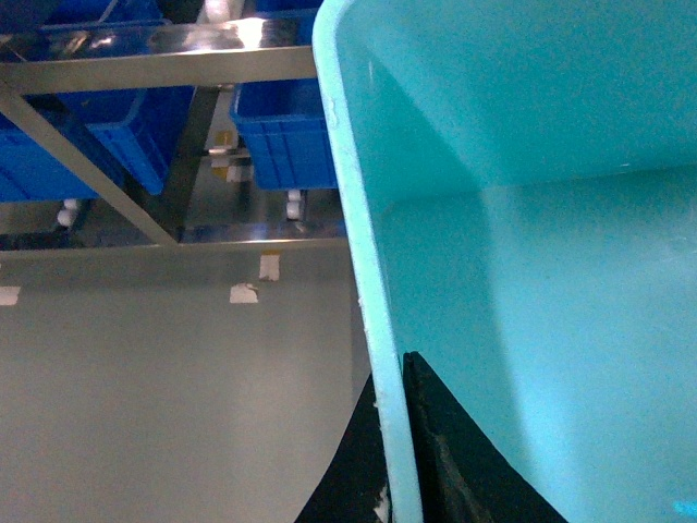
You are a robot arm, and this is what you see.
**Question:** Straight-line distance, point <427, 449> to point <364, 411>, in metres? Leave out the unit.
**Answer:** 0.013

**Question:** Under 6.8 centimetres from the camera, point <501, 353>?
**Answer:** Nope.

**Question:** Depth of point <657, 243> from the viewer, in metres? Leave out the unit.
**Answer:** 0.166

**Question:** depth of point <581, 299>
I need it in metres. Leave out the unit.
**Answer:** 0.160

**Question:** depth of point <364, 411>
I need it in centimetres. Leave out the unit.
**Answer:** 7.5

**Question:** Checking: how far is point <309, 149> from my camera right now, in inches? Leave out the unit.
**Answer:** 30.0

